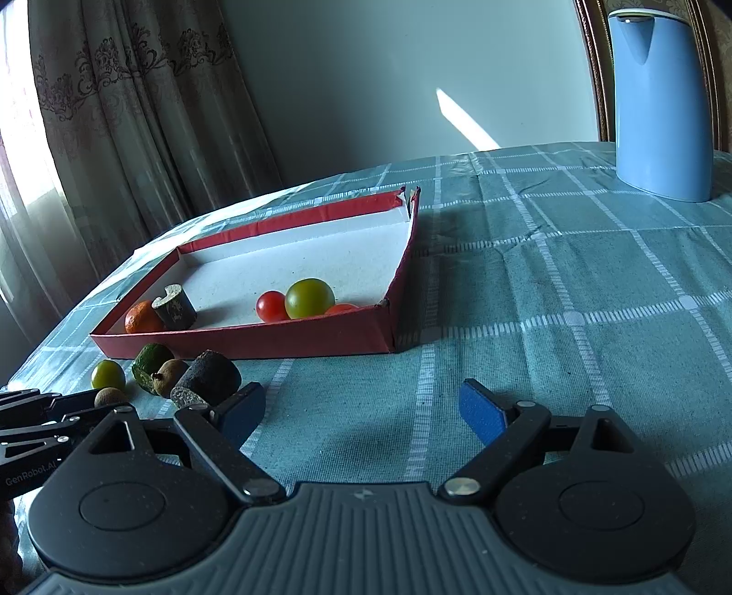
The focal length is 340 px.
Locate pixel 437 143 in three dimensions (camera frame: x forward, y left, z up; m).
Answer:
(1.004, -0.243, 0.522)

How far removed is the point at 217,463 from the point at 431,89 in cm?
111.6

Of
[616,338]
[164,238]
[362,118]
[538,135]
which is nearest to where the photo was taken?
[616,338]

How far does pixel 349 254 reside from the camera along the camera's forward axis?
0.315 meters

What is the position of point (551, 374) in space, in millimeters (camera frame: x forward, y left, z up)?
(148, -93, -34)

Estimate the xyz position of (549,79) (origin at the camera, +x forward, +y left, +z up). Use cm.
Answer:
(70.1, -52.6, 63.1)

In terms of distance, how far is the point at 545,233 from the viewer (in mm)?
256

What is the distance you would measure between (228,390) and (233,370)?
0.014 metres

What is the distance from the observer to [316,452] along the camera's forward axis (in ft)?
0.502

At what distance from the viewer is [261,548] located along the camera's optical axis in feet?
0.133

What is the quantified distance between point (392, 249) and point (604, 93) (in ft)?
2.659

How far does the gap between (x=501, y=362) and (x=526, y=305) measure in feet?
0.165

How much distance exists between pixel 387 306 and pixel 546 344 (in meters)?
0.090

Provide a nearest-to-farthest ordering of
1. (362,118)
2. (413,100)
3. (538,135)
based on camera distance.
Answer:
1. (538,135)
2. (413,100)
3. (362,118)

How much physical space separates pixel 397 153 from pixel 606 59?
0.760 m

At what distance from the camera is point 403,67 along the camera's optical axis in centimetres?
88.7

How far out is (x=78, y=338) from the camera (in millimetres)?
371

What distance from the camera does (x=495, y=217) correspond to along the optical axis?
1.005 feet

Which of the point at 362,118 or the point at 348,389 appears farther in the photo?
the point at 362,118

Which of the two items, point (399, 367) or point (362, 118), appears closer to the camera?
point (399, 367)

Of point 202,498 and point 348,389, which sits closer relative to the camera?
point 202,498

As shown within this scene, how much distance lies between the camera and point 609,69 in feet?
1.741

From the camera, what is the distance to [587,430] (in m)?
0.070
